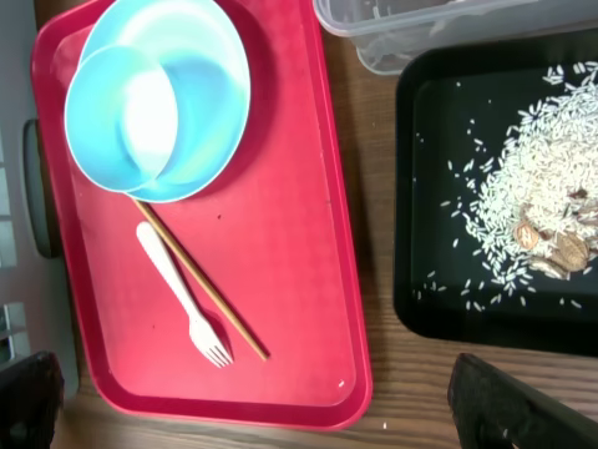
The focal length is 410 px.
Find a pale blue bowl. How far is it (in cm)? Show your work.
Location: (122, 111)
Opposite edges: (121, 46), (121, 191)
Apparent size = 191 - 46 = 145 px
Real size: about 12.4 cm
Depth = focal length * real size / apparent size = 410 * 12.4 / 145 = 35.1 cm
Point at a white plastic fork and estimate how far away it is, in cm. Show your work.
Location: (204, 338)
Opposite edges: (138, 225), (221, 366)
Apparent size = sqrt((221 - 138)^2 + (366 - 225)^2) = 164 px
Real size: about 15.5 cm
Depth = focal length * real size / apparent size = 410 * 15.5 / 164 = 38.8 cm
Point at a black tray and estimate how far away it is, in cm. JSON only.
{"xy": [498, 69], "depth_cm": 26.3}
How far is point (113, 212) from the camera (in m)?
0.41
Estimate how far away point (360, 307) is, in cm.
31.0
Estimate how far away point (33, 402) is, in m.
0.08
